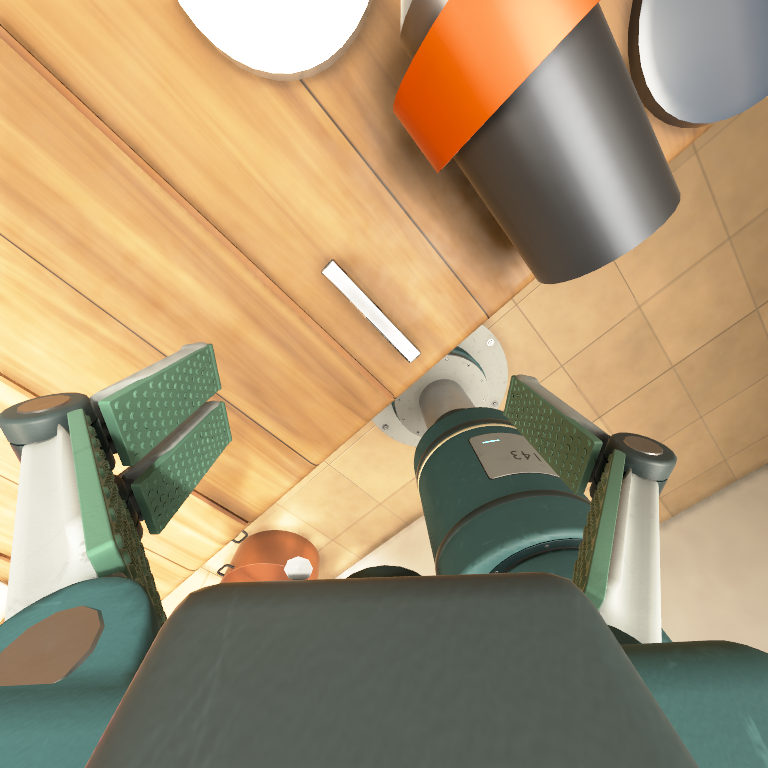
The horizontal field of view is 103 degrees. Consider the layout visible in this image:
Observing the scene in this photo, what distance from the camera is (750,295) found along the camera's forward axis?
1.114m

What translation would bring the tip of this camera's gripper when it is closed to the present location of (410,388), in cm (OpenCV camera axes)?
(9.8, 0.9, 84.1)

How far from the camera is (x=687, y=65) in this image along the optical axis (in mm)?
223

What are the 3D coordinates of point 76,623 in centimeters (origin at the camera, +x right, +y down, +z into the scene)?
(-4.0, 3.1, 3.9)

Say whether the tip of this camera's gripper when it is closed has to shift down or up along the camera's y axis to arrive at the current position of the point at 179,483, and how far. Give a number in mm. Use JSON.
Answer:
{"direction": "down", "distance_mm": 37}

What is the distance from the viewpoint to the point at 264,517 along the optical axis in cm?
142.5

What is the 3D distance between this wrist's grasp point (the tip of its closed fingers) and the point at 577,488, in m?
0.108

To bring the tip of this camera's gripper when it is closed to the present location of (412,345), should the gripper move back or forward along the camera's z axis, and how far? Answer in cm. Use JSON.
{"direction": "forward", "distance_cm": 11.9}

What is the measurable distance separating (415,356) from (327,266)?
0.380ft

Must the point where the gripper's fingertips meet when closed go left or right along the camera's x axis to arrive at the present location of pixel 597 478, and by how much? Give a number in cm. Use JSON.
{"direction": "right", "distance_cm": 9.3}

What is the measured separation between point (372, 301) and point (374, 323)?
20 millimetres

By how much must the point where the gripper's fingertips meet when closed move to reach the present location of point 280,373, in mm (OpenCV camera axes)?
(-100, -17, 140)

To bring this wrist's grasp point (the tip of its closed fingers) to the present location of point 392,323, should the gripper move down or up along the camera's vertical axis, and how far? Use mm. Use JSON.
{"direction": "up", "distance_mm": 64}

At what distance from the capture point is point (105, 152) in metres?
0.235

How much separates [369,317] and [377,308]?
1.1 cm

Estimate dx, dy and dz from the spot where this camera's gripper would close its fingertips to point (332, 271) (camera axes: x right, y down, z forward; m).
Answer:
(-0.036, -0.105, 0.088)

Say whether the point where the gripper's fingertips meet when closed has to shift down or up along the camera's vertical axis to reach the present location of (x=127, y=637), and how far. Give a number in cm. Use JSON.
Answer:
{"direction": "down", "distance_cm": 2.6}

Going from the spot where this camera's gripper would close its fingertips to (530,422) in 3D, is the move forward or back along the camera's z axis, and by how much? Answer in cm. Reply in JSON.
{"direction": "back", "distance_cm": 2.0}

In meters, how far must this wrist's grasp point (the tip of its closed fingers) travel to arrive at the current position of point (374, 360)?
0.143

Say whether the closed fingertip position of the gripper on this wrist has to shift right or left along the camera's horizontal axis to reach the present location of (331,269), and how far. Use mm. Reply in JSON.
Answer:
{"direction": "left", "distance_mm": 37}
